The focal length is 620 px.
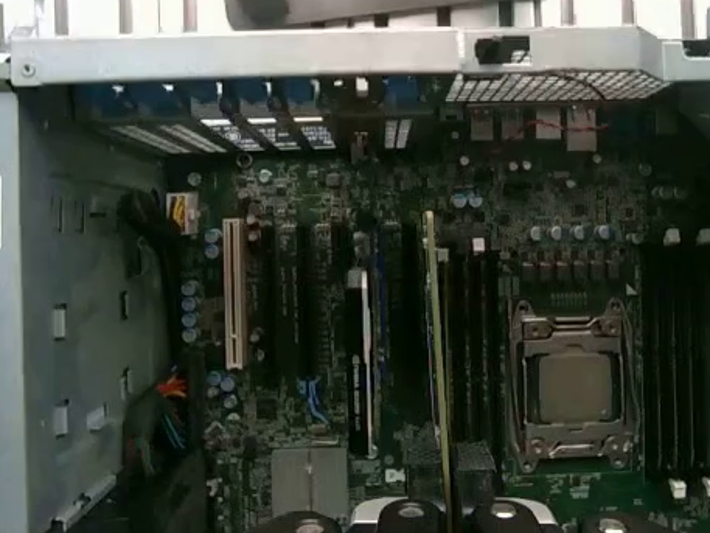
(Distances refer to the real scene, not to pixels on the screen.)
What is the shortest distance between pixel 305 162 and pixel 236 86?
0.123 meters

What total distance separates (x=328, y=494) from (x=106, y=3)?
1.072 ft

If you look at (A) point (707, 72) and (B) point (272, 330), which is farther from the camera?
(B) point (272, 330)

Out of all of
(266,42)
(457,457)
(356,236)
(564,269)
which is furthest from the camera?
(564,269)

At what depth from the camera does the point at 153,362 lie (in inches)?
13.72

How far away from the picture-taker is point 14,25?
0.388m

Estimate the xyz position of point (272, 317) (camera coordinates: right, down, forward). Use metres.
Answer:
(-0.048, 0.030, 0.370)

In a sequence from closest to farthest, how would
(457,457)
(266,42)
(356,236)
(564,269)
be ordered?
1. (457,457)
2. (266,42)
3. (356,236)
4. (564,269)

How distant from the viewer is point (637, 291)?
1.187 ft

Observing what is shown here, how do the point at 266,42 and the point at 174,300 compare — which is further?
the point at 174,300

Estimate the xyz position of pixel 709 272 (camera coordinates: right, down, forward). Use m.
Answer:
(0.216, 0.004, 0.358)

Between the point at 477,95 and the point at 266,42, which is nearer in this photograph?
the point at 266,42

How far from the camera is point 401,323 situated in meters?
0.368

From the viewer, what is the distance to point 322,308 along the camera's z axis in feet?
1.209

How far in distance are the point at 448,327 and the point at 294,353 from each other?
9.2 centimetres

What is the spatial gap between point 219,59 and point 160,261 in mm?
174

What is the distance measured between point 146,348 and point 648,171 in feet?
1.005

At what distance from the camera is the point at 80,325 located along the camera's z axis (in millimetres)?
273

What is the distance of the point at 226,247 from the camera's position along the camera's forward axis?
0.356 m

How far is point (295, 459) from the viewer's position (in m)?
0.366

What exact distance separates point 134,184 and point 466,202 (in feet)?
0.605

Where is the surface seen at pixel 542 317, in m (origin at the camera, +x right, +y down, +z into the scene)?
(0.112, 0.030, 0.360)

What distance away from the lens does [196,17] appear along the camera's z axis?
38.4 centimetres
